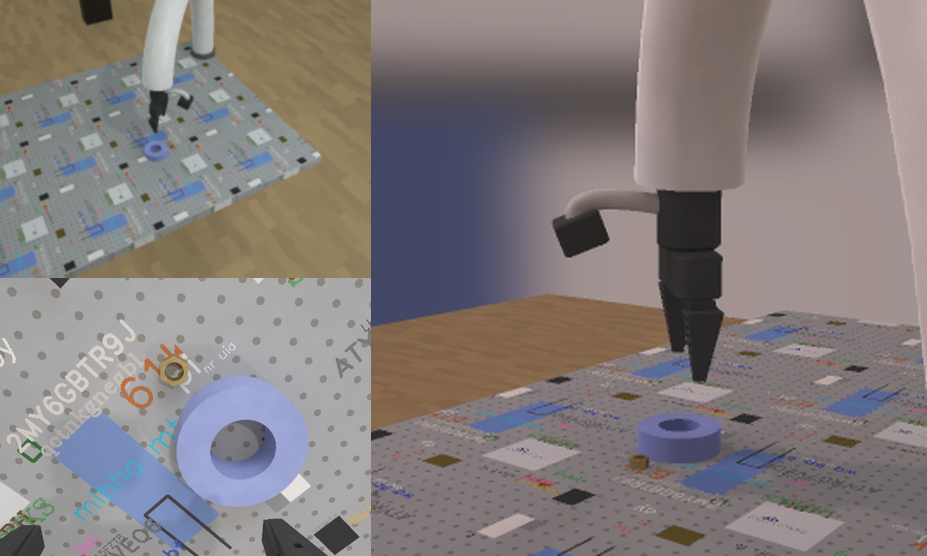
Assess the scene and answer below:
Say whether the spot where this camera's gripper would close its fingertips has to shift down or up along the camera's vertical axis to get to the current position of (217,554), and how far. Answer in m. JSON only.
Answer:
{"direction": "down", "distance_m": 0.049}

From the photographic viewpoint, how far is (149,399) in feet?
0.548

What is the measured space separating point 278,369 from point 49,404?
0.114 m

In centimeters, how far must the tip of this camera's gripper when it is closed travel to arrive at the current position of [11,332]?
11.2

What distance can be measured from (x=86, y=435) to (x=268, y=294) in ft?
0.368

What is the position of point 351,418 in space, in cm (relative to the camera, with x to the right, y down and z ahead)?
(9.0, 0.1, 17.6)

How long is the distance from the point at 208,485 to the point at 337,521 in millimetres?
94

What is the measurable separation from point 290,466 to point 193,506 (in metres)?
0.061

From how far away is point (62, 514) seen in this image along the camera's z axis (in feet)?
0.617

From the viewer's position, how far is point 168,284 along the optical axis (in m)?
0.148

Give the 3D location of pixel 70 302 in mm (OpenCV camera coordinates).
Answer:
(-51, -51, 149)

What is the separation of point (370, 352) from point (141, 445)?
0.126 m

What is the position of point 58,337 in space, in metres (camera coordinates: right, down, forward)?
(-0.058, -0.037, 0.154)

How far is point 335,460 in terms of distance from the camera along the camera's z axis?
0.608 ft

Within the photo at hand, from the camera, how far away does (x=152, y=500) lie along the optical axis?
0.188 meters

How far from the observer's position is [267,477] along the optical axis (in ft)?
0.540

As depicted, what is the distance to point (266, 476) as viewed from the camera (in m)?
0.164

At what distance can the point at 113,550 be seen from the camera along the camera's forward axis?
199 millimetres

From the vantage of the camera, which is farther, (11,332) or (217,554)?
(217,554)

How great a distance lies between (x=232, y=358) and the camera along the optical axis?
0.530ft

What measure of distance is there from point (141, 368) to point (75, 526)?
0.100 m
